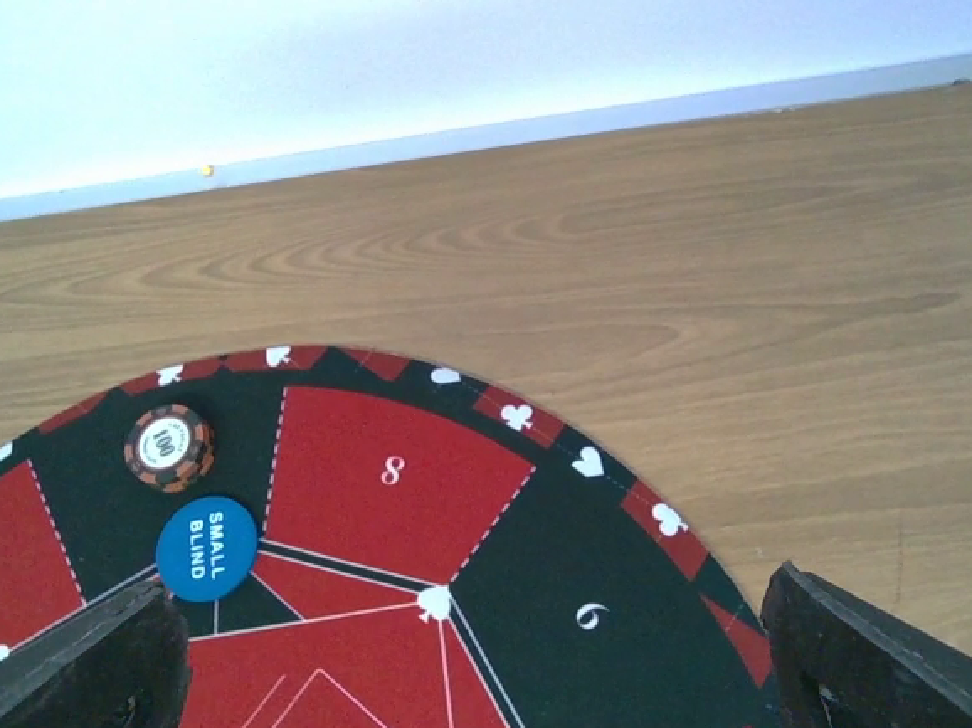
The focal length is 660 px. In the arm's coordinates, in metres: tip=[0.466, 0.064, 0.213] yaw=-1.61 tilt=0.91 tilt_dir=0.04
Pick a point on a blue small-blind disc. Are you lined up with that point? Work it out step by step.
Blue small-blind disc: pixel (206, 550)
Spot straight below the gripper: (528, 673)
Gap right in the image ≈ -0.147 m
Gap up in the image ≈ 0.054 m
Image right, in the arm's axes = (cos(yaw), sin(yaw)) = (cos(-1.61), sin(-1.61)) = (-0.039, -0.999)
Image up, in the arm's axes = (-sin(yaw), cos(yaw)) = (0.999, -0.039)
Move = gap right · image right + gap up · image up = -0.147 · (-0.039, -0.999) + 0.054 · (0.999, -0.039) = (0.060, 0.145) m
Target = tip + move = (0.466, 0.064) + (0.060, 0.145) = (0.526, 0.209) m
Distance to move = √(0.060² + 0.145²) = 0.157 m
Lined up (within 0.02 m)? 0.157 ≥ 0.02, so no
